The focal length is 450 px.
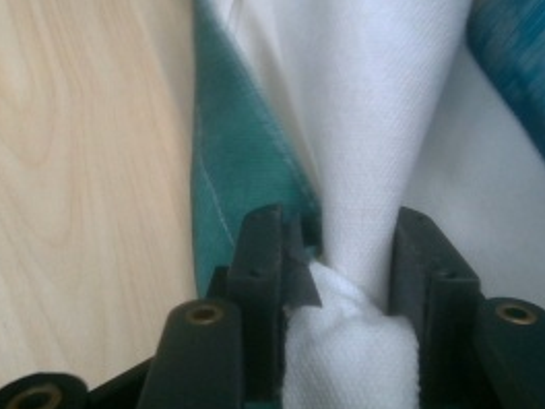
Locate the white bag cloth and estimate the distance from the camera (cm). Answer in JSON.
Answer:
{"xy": [349, 275], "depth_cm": 9.1}

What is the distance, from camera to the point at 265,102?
13.0cm

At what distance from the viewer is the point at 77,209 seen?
0.492ft

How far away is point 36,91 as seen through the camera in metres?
0.165

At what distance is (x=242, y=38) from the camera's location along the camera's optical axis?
0.157 meters

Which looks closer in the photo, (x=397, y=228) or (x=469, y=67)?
(x=397, y=228)

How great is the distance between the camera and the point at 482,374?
6.1 cm

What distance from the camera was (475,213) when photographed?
0.409 feet

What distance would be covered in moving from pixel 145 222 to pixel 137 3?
3.49 inches

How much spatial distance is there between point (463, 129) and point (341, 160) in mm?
60

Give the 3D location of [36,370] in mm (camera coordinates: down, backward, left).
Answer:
(49, -135, 70)

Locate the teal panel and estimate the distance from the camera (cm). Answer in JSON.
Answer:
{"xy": [240, 160], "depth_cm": 12.5}

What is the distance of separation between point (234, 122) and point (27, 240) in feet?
0.257

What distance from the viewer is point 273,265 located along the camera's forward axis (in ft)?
0.254

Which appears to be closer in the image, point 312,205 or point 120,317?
point 312,205

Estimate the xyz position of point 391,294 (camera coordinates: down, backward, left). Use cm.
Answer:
(1.9, -9.1, -2.5)

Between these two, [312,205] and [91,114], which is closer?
[312,205]

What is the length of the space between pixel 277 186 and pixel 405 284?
0.139 feet

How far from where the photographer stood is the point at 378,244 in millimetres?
91
